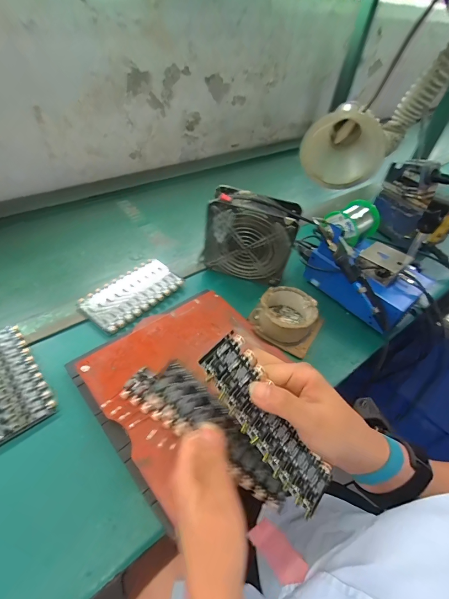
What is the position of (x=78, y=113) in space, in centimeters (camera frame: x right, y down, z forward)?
(-33.3, -42.3, 69.7)

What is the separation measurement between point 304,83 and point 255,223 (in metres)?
0.88

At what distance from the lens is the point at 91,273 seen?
0.57 metres

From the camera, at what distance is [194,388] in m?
0.28

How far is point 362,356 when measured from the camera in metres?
0.50

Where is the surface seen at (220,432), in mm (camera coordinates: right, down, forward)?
(-3, 99, 230)

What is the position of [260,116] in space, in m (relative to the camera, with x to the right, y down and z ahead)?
(0.121, -0.614, 1.027)

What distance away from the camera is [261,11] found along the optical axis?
83.8cm

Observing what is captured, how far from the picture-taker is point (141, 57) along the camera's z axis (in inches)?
27.76

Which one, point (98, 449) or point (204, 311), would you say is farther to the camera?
point (204, 311)

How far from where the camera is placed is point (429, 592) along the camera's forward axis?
0.616 feet

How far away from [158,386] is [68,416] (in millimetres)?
192

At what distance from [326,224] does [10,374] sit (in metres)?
0.52

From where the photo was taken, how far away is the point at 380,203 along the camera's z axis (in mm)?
715

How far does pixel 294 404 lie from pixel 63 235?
59.4 cm

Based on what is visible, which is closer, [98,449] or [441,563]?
[441,563]

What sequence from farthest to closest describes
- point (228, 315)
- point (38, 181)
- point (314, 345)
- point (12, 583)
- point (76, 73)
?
1. point (38, 181)
2. point (76, 73)
3. point (314, 345)
4. point (228, 315)
5. point (12, 583)

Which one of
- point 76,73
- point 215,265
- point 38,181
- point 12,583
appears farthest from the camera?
point 38,181

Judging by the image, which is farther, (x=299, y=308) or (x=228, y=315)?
(x=299, y=308)

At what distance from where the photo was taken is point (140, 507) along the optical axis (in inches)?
12.79

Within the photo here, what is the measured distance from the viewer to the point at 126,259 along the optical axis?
59.2 cm

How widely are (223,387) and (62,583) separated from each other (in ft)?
0.84

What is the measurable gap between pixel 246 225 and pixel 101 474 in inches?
15.41
